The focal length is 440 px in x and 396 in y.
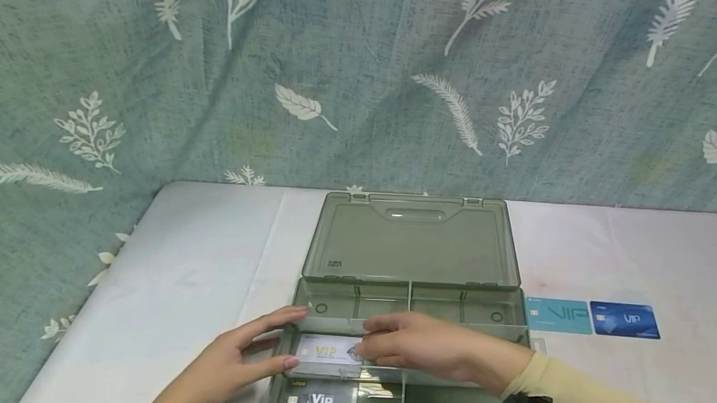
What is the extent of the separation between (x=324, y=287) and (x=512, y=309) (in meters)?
0.263

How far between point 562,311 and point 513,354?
9.64 inches

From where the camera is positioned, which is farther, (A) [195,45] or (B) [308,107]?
(B) [308,107]

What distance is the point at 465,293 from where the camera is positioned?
577 mm

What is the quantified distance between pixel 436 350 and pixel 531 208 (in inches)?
16.13

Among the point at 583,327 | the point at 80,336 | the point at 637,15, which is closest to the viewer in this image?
the point at 637,15

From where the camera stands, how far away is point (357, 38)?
1.863ft

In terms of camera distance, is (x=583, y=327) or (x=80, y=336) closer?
(x=583, y=327)

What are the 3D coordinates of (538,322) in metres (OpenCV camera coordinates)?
(0.244, 0.183, 0.563)

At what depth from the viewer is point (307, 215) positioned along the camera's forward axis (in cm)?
73.4

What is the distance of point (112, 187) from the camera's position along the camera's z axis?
66.5 cm

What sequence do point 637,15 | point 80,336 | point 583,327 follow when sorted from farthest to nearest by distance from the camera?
1. point 80,336
2. point 583,327
3. point 637,15

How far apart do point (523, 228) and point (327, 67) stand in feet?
1.321

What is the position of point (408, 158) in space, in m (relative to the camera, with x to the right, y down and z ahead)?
(0.081, -0.076, 0.697)

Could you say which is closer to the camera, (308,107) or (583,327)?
(583,327)

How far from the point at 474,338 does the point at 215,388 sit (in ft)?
0.895

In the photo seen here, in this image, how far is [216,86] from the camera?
620 millimetres

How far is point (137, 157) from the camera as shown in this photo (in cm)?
70.2

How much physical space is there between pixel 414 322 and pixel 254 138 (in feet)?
1.446

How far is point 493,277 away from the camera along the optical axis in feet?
1.969

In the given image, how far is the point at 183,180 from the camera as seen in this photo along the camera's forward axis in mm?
821

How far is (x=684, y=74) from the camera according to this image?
1.715ft

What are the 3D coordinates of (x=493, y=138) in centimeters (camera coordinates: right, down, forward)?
(20.4, -10.6, 64.6)
